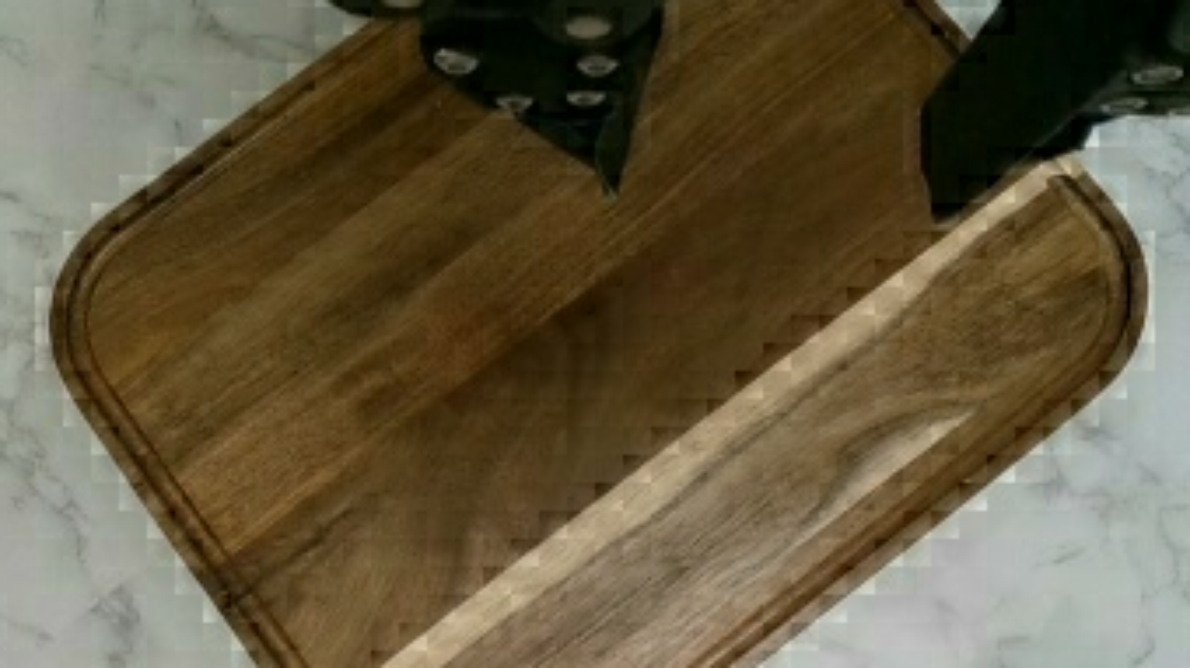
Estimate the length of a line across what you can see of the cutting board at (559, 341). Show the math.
Actual span ≈ 38.8 cm
Edge pixels: (218, 605), (957, 34)
Apparent span = √((957 − 218)² + (605 − 34)²) = 934 px
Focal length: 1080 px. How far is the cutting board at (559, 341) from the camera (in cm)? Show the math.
Depth = focal length × actual span ÷ apparent span = 1080 × 38.8 ÷ 934 = 44.9 cm
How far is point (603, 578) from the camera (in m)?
0.435
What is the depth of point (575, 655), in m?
0.432
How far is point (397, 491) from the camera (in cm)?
44.1
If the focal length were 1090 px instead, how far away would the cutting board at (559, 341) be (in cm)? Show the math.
Depth = focal length × actual span ÷ apparent span = 1090 × 38.8 ÷ 934 = 45.3 cm
